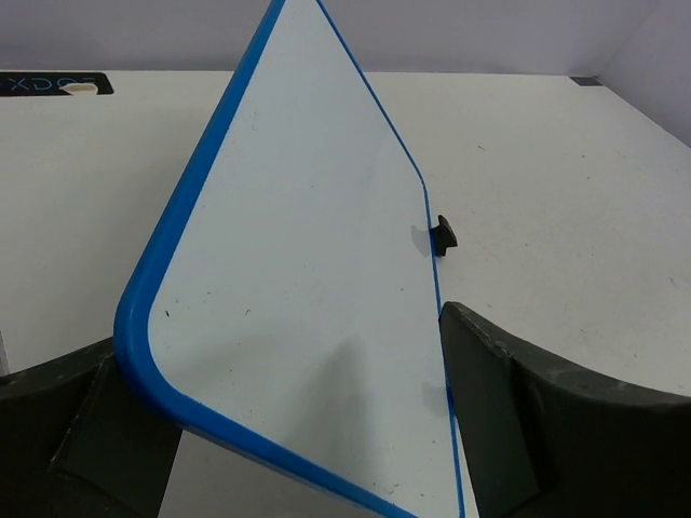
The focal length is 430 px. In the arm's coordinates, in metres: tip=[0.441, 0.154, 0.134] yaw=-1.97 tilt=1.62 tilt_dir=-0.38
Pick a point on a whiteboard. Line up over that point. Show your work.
Whiteboard: at (276, 328)
Going straight down, the gripper lands at: (316, 322)
Gap right in the picture ≈ -0.015 m
Gap up in the picture ≈ -0.014 m
Picture right, in the arm's axes = (cos(yaw), sin(yaw)) = (cos(-1.97), sin(-1.97)) = (-0.389, -0.921)
Picture up, in the arm's axes = (-sin(yaw), cos(yaw)) = (0.921, -0.389)
Move = gap right · picture right + gap up · picture up = -0.015 · (-0.389, -0.921) + (-0.014) · (0.921, -0.389) = (-0.007, 0.019) m
Target = tip + move = (0.441, 0.154) + (-0.007, 0.019) = (0.434, 0.173) m
Distance to move = √((-0.007)² + 0.019²) = 0.02025 m
Lined up before moving (within 0.02 m)? 0.02025 ≥ 0.02, so no
